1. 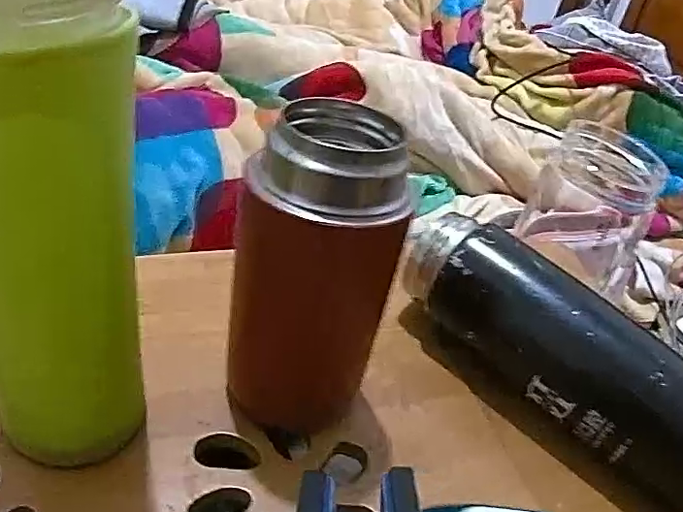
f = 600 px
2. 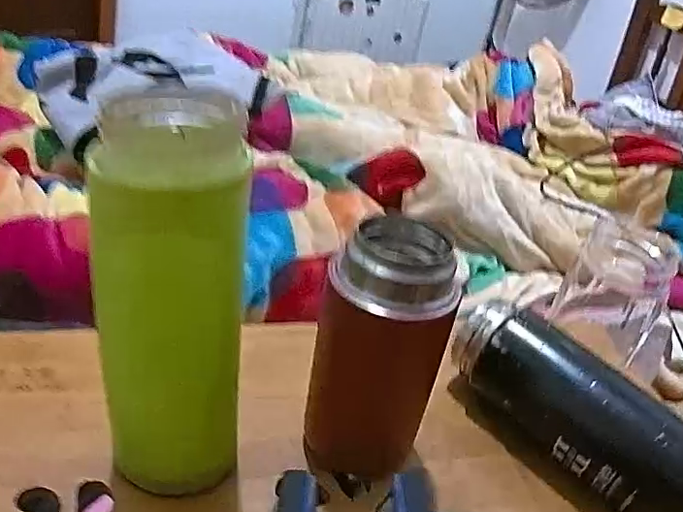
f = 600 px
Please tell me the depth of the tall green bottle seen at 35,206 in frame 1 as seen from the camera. ~14.0 cm
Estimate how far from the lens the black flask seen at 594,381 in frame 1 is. ~25.7 cm
